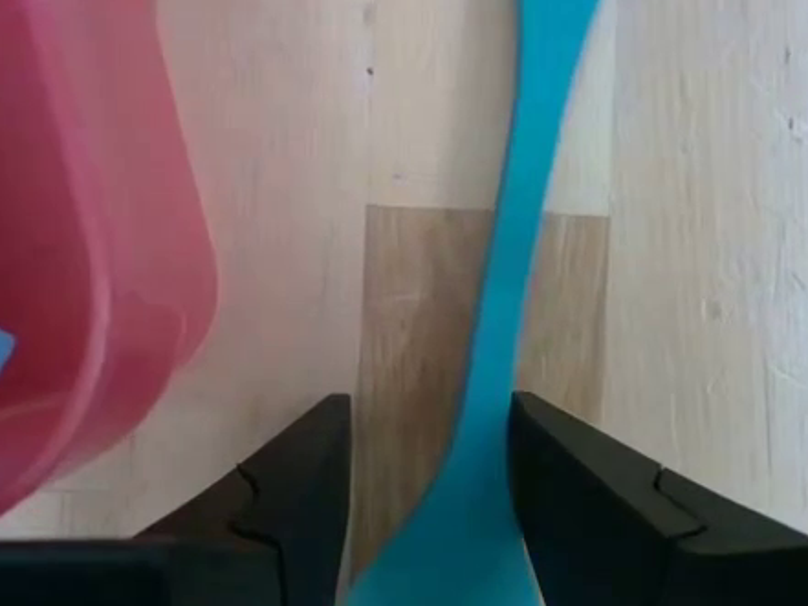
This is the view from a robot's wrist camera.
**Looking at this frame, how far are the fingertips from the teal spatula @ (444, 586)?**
0.030 metres

